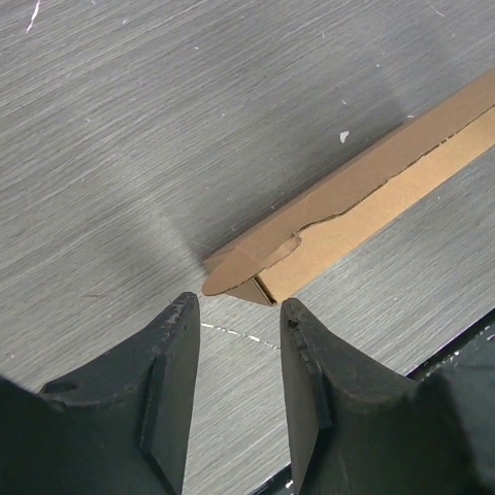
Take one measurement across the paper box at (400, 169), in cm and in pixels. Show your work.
Actual size ≈ 3.8 cm
Edges: (380, 140), (420, 199)
Apparent size = sqrt((420 - 380)^2 + (199 - 140)^2) = 71 px
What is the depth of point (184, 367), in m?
0.110
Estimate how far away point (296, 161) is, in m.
0.345
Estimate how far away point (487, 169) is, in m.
0.382
